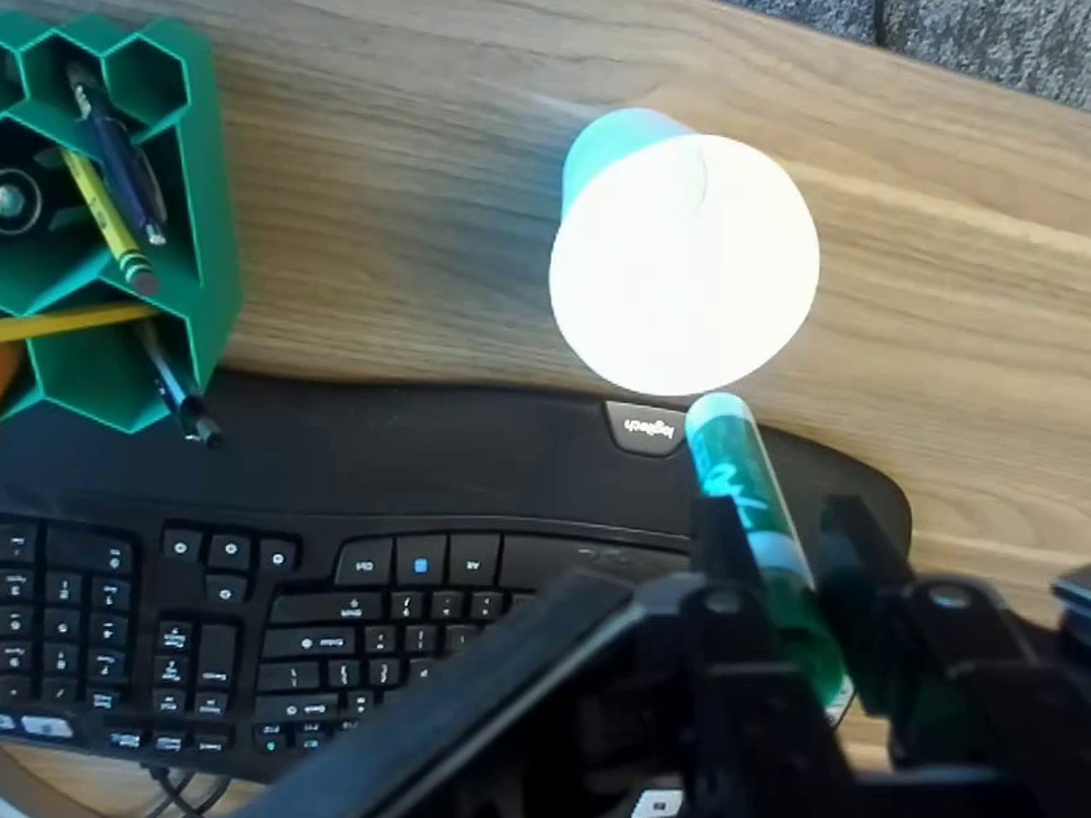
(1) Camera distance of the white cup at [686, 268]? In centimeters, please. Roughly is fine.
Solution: Estimated at 31cm.
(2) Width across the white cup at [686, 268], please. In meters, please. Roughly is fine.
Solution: That'd be about 0.09m.
